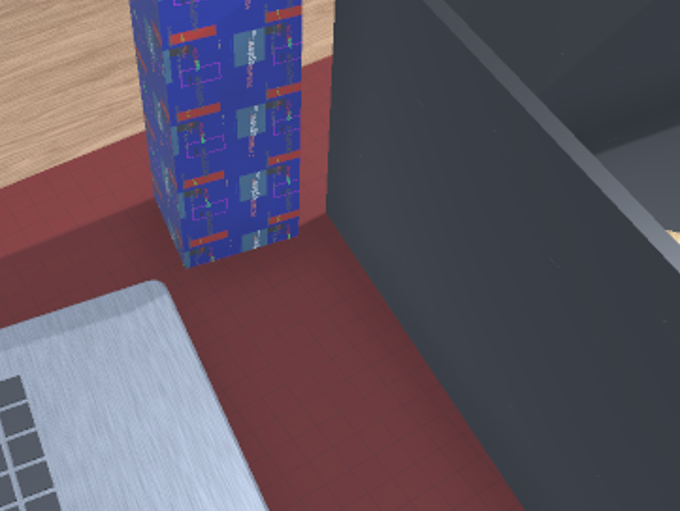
**What is the depth value of the box at (219, 63)? Roughly is fine. Write numbers in words.**
twenty-one inches

**What's the depth of pixel (166, 319) in this frame? Roughly is fine. Write numbers in words.**
twenty-three inches

**How far apart, point to point, are pixel (341, 208) and the box at (219, 63)? Roughly is fine. Write numbers in words.**
six inches

**Who is nearer to the camera, pixel (341, 208) or pixel (581, 206)?**
pixel (581, 206)

**which one is more distant pixel (453, 46) or pixel (279, 461)**
pixel (279, 461)

**I'd like the distance from the camera to pixel (306, 298). Roughly is fine. Write numbers in words.**
twenty-five inches

**What is the depth value of pixel (454, 149)? Roughly is fine. Write numbers in words.**
nineteen inches

**Judging from the image, how far is pixel (166, 319) from pixel (453, 46)? Roughly is fine. Write numbers in words.**
ten inches

